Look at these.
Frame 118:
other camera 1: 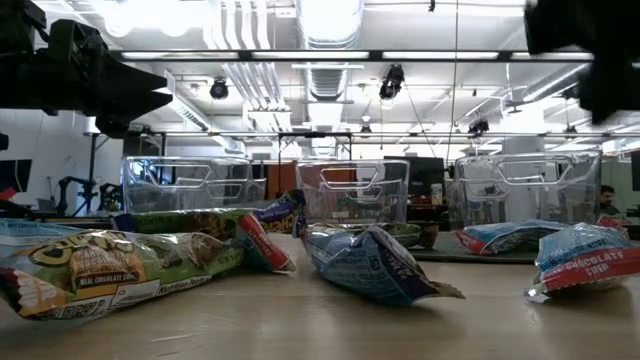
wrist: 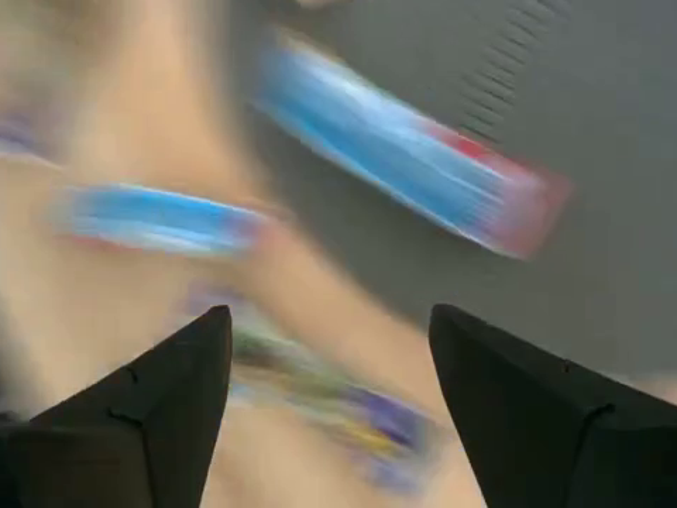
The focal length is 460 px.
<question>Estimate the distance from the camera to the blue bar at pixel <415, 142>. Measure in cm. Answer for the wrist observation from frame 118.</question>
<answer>19.9</answer>
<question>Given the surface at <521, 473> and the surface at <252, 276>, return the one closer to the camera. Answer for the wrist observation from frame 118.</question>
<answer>surface at <521, 473></answer>
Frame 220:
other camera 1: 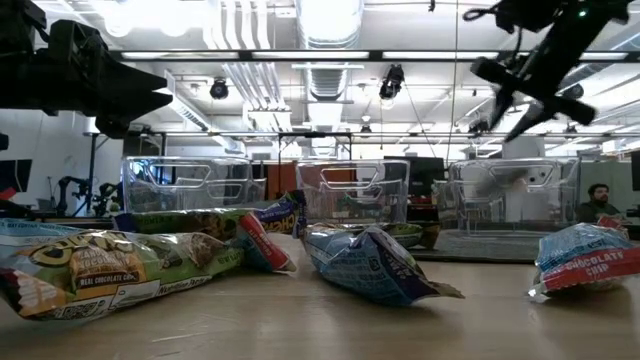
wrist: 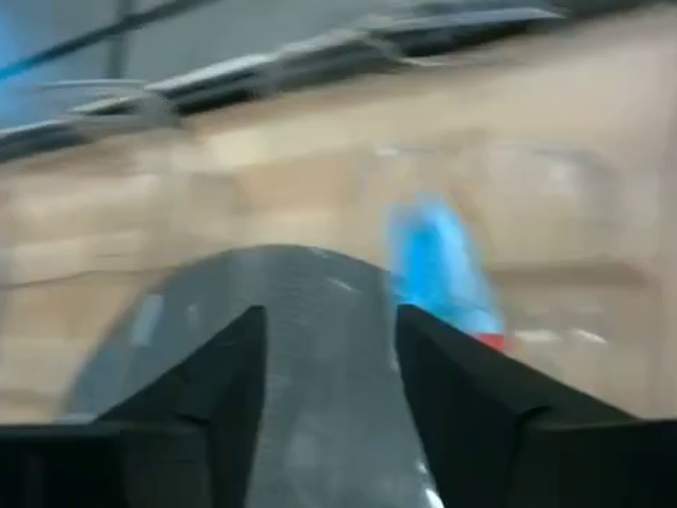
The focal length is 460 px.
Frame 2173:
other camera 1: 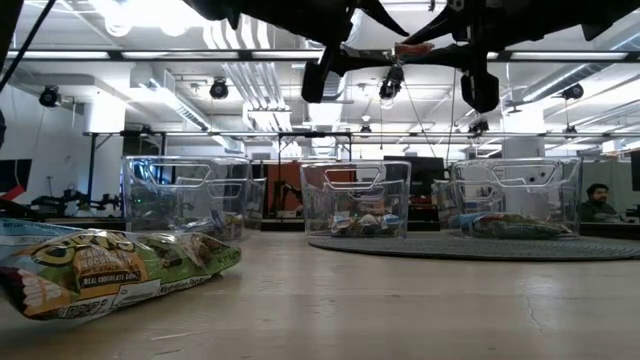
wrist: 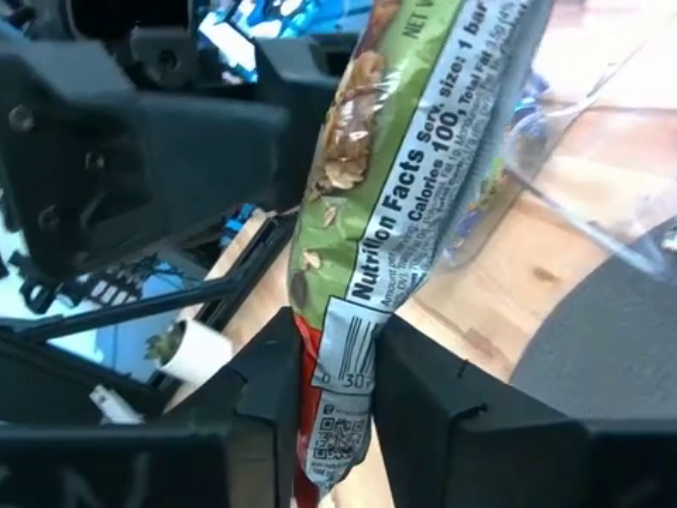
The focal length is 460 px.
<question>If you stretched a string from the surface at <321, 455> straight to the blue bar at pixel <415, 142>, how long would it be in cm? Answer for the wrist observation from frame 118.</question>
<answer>15.5</answer>
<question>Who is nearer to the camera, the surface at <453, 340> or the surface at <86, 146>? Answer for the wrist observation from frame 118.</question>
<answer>surface at <453, 340></answer>
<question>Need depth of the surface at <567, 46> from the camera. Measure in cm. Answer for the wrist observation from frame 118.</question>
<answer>18.2</answer>
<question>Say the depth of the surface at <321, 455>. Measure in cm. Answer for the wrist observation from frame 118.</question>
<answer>22.8</answer>
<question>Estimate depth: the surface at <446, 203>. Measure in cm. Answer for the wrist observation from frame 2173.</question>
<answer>8.7</answer>
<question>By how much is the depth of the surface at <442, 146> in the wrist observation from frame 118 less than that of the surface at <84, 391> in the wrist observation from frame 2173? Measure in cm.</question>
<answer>41.5</answer>
